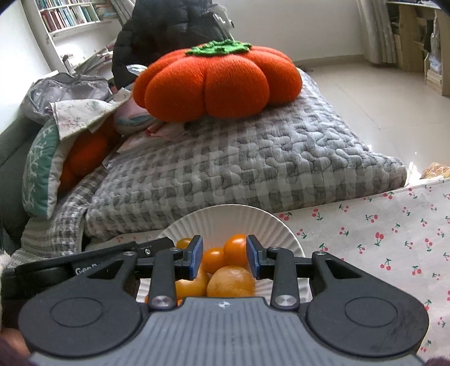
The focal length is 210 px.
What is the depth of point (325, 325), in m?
0.042
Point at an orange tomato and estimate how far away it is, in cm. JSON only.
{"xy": [235, 249], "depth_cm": 21.3}
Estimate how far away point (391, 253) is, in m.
0.179
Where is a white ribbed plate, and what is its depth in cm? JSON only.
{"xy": [216, 223], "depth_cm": 26.6}
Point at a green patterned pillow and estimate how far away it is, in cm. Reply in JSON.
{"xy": [47, 154], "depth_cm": 39.9}
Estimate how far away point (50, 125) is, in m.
0.426
